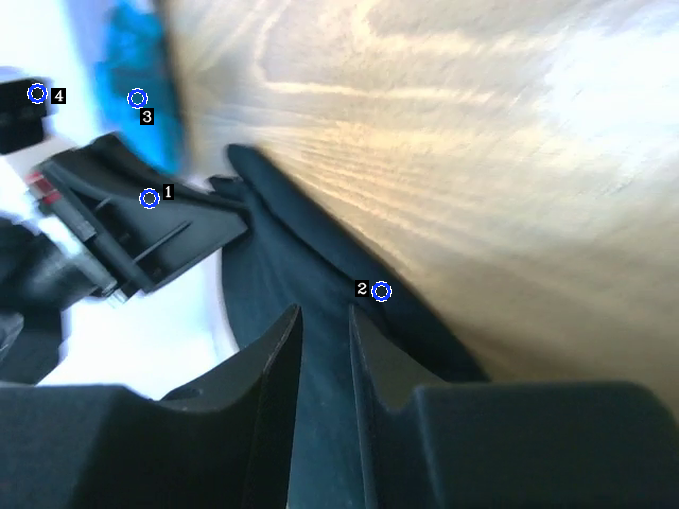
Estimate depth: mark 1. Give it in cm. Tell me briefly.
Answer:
25.1 centimetres.
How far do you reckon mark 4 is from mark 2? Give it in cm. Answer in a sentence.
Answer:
They're about 26.3 centimetres apart.
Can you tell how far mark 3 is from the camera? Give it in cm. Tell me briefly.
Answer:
Depth: 45.5 centimetres.
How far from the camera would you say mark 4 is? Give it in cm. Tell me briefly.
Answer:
26.1 centimetres.
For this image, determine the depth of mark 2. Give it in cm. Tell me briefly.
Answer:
Looks like 14.5 centimetres.
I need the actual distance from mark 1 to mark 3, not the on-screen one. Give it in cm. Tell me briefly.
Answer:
approx 27.0 centimetres
